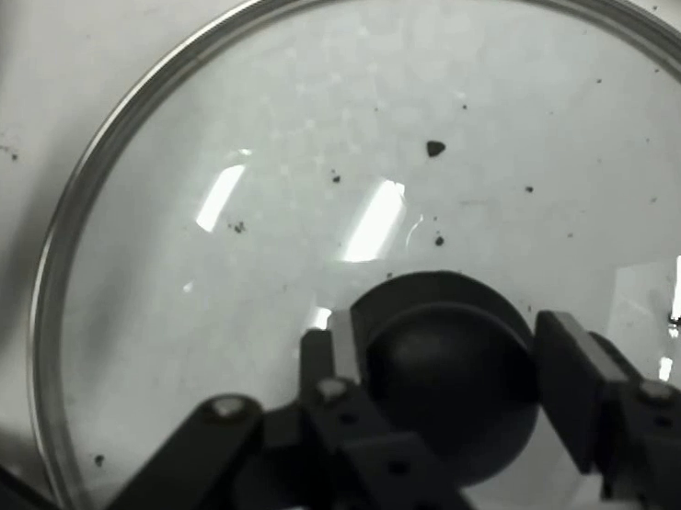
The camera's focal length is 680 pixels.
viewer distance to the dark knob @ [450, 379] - 16.1 cm
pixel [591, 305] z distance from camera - 21.9 cm
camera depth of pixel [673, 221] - 21.8 cm
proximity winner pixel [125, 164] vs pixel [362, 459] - Pixel [362, 459]
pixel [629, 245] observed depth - 21.8 cm
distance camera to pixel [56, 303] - 22.3 cm
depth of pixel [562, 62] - 21.9 cm
